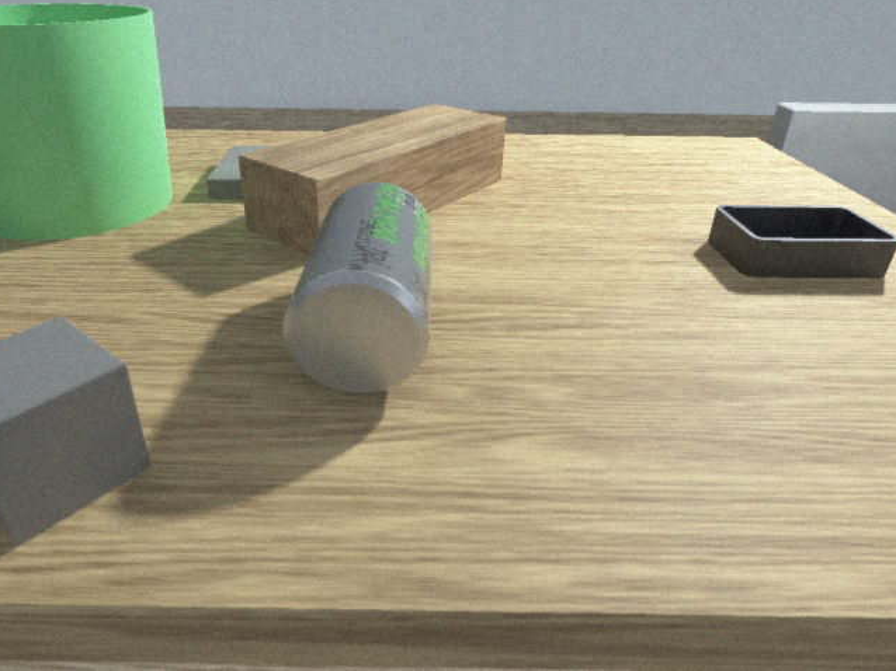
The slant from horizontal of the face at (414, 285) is 52 deg.
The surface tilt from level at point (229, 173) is 1 deg.
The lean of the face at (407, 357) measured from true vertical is 1 deg.
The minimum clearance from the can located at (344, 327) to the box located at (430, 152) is 0.026 m.
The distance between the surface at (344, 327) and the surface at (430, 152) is 0.240 m.
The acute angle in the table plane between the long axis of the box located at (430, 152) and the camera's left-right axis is 53 deg.
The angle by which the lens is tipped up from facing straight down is 57 deg.
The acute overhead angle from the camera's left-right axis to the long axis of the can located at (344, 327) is 89 deg.
